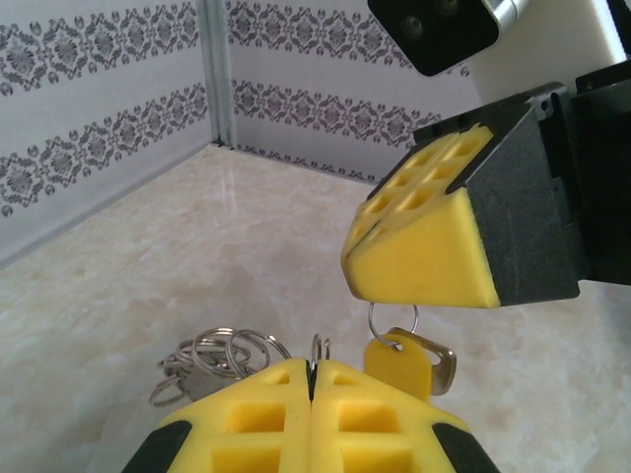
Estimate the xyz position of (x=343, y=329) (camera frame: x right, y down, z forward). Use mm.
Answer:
(36, 93, 402)

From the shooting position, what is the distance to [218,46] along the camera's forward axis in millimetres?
712

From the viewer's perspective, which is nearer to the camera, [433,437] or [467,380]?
[433,437]

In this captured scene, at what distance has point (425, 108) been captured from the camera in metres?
0.628

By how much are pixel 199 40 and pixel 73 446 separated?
26.01 inches

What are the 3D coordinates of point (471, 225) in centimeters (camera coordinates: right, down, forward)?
(4.2, -0.4, 10.0)

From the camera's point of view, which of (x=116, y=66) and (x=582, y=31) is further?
(x=116, y=66)

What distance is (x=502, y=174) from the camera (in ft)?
0.339

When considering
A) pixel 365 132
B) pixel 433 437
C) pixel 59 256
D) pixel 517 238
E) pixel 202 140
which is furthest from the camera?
pixel 202 140

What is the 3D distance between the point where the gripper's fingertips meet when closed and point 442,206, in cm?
5.5

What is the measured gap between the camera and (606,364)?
1.230ft

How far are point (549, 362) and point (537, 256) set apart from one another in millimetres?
337

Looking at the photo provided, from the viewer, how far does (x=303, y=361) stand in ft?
0.296

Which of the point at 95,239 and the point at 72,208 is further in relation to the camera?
the point at 72,208

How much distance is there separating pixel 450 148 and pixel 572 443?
0.320 m

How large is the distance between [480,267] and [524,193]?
25 millimetres

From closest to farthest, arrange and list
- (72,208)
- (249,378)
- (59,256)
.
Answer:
(249,378), (59,256), (72,208)

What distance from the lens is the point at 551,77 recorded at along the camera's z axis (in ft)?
0.439

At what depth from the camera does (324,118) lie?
716mm

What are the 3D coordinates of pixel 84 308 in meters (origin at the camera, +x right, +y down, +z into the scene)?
(-0.241, 0.074, 0.412)

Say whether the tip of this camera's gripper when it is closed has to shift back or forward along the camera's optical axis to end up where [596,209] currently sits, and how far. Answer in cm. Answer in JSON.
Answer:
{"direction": "forward", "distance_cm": 2.6}

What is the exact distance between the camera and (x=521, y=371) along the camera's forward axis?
1.201 ft

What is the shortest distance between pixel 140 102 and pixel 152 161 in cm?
10.1

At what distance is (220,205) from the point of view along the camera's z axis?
58.4 centimetres

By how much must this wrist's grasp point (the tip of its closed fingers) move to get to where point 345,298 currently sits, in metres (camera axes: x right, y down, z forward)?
(0.040, 0.031, 0.344)

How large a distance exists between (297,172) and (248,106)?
204 millimetres

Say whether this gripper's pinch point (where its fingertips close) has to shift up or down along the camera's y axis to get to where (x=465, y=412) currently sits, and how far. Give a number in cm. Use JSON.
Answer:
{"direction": "down", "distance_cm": 11.5}
